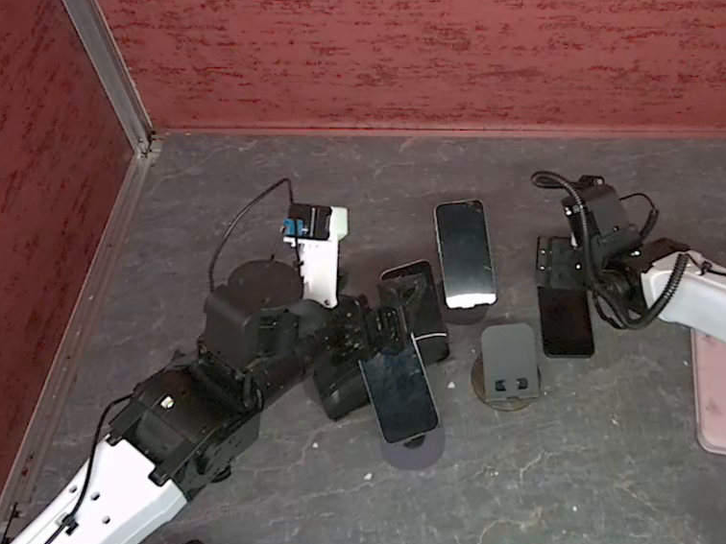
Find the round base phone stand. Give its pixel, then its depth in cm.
(419, 451), 87.9 cm
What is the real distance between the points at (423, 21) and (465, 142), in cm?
24.3
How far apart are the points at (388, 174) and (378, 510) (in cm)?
54.2
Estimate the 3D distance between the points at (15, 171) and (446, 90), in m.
0.645
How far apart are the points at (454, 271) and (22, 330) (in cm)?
58.7
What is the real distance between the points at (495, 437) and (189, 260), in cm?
52.9
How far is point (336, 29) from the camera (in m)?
1.086
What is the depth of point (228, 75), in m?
1.168
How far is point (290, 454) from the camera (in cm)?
87.9
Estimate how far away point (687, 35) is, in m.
1.106
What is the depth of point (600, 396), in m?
0.935
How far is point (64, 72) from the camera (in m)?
1.030
